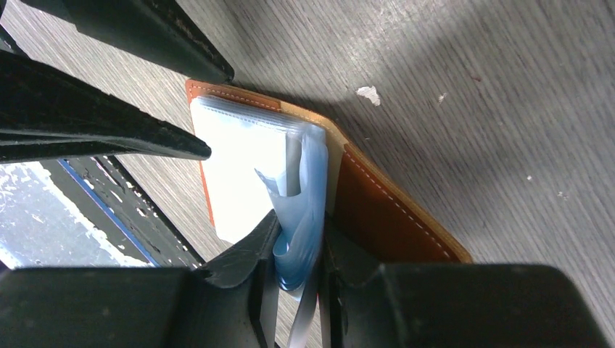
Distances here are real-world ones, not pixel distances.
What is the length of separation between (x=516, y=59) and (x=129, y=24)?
0.125 metres

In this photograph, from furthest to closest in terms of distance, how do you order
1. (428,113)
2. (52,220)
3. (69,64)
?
(52,220)
(69,64)
(428,113)

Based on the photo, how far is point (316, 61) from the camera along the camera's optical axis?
12.9 cm

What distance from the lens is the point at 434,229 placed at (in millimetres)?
100

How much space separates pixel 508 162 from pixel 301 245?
83 millimetres

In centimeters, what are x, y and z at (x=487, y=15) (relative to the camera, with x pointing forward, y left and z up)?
(9.7, -5.7, 5.1)

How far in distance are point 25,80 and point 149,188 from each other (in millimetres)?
178

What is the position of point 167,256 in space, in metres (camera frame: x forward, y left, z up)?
(0.280, 0.122, -0.070)

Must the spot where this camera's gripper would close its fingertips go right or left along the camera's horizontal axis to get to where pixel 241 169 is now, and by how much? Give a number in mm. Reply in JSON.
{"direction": "left", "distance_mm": 28}

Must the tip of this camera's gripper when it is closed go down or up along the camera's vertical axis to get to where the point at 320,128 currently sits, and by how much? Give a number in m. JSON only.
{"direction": "up", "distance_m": 0.038}

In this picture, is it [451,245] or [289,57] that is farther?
[289,57]

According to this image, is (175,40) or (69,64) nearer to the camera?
(175,40)

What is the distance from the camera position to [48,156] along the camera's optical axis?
11.0cm

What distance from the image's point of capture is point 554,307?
3.1 centimetres

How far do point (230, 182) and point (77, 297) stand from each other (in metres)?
0.136

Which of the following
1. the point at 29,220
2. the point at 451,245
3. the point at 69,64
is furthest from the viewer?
the point at 29,220

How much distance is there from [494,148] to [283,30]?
9.4 cm

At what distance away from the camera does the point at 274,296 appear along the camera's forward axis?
103mm

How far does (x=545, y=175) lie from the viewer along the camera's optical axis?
113mm

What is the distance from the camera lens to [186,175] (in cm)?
20.6

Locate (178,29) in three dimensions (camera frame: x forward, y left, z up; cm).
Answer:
(10.2, 4.1, 4.9)

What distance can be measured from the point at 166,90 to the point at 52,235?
332 mm

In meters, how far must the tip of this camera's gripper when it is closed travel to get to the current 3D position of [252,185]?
0.029

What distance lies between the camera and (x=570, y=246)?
12.2cm

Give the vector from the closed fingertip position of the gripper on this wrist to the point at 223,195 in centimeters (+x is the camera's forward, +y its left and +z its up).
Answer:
(2.6, 4.2, 0.8)

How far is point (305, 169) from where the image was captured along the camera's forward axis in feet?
0.404

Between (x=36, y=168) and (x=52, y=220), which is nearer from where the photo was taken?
(x=36, y=168)
